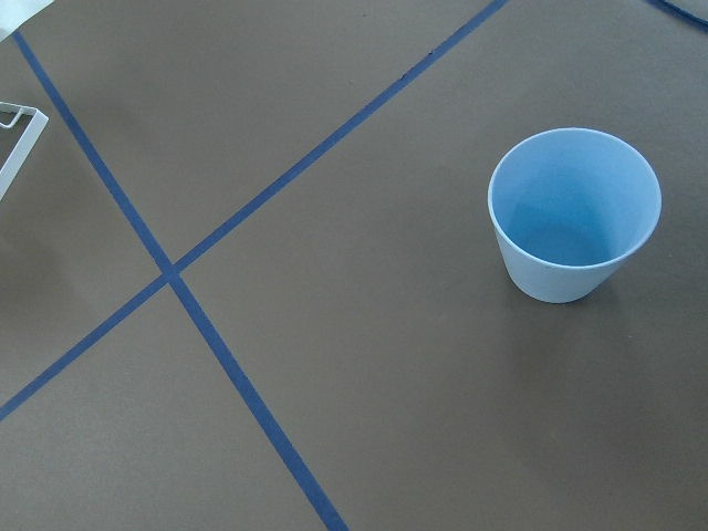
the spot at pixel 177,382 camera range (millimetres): 353
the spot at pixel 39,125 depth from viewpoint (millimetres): 485
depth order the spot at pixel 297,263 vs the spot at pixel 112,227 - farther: spot at pixel 112,227
